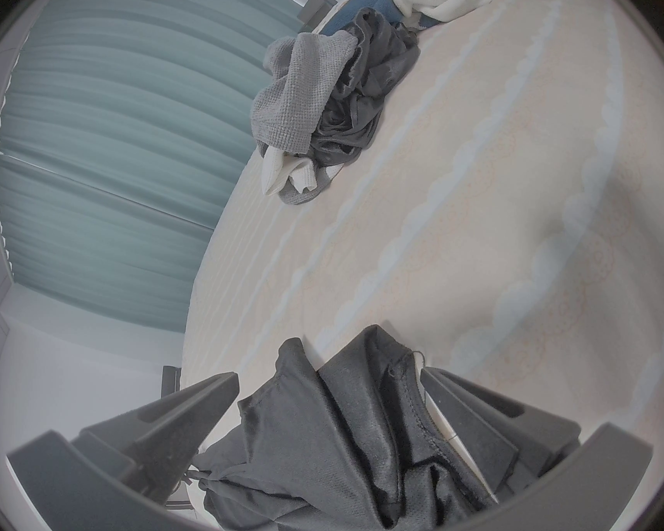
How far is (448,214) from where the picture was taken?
0.370 feet

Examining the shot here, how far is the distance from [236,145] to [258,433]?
1532 millimetres

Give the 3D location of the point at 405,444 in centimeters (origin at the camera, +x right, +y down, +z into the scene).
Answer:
(4.1, 9.7, 8.2)

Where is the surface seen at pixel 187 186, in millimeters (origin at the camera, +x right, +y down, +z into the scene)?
(-1027, -581, 1188)

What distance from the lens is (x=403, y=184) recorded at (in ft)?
0.481

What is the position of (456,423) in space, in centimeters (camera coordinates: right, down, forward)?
(4.9, 6.0, 5.7)

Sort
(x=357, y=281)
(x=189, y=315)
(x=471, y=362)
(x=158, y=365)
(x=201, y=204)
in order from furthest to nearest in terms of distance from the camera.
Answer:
(x=158, y=365) > (x=201, y=204) > (x=189, y=315) > (x=357, y=281) > (x=471, y=362)

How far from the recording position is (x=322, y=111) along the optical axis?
0.165 meters

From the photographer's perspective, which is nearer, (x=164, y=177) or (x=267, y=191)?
(x=267, y=191)

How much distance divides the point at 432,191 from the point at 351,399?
150 mm

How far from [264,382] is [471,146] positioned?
11.71 inches

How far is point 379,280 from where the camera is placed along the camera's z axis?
138 millimetres

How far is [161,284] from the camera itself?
1.557 meters

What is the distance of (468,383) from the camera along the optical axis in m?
0.063

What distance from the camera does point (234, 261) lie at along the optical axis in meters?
0.466

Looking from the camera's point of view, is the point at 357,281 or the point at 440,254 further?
the point at 357,281

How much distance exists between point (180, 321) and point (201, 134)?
2.007 m

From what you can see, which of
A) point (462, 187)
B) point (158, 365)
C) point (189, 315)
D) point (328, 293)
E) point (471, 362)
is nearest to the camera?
point (471, 362)

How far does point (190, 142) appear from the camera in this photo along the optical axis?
3.363 feet

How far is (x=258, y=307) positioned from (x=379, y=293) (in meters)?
0.201

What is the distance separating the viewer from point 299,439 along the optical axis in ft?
0.450

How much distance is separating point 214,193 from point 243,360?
1445 mm

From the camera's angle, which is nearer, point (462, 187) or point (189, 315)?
point (462, 187)
